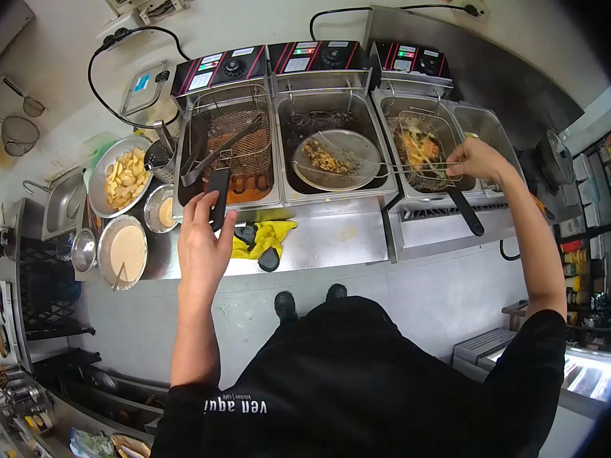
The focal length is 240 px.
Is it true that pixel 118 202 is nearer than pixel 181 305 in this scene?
No

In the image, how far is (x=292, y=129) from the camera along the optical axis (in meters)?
0.645

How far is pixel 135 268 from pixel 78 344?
200.2 centimetres

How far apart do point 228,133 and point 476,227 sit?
63.7cm

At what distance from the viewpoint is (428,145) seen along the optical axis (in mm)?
640

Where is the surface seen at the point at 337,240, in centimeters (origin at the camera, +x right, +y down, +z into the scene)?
(9.3, 3.4, 68.1)

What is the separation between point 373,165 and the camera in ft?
1.775

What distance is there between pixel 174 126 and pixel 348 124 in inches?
20.34

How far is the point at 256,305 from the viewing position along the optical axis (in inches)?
54.28

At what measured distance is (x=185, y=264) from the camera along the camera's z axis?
0.270 m

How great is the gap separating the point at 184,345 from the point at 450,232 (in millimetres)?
763

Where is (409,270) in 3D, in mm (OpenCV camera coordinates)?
(687, 262, 1415)

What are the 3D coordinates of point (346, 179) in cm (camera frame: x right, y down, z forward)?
(10.0, -11.9, 54.9)

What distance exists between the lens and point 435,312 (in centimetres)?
137.7

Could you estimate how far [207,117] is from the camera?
53.4 cm

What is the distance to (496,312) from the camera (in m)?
1.354

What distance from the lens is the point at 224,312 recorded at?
4.487 ft

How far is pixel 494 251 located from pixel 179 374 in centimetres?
198.8

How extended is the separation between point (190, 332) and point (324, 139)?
555 mm

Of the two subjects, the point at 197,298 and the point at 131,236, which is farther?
the point at 131,236
